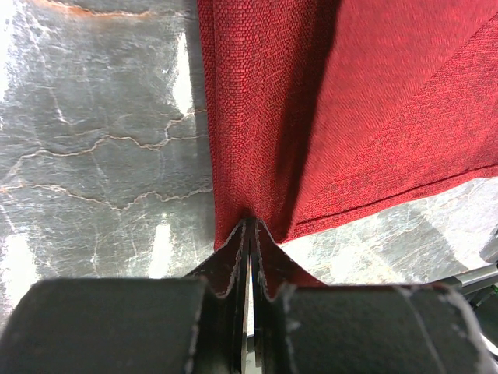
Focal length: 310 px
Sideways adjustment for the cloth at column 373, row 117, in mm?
right 60 mm
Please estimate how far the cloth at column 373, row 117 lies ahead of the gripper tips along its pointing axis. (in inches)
1.5 in
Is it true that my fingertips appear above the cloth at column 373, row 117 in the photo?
no
